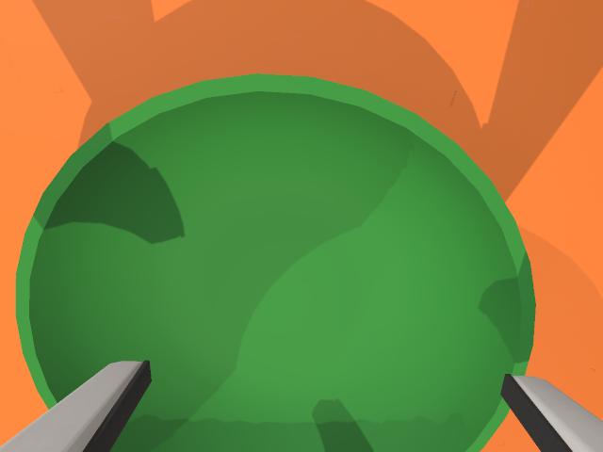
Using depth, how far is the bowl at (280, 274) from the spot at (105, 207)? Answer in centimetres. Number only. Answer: 5
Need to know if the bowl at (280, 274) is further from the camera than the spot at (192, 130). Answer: Yes.
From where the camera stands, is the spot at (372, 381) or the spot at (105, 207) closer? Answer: spot at (105, 207)
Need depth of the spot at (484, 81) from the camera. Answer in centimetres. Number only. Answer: 9
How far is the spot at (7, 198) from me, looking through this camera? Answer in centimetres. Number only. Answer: 10
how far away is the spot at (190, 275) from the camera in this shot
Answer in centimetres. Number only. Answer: 10
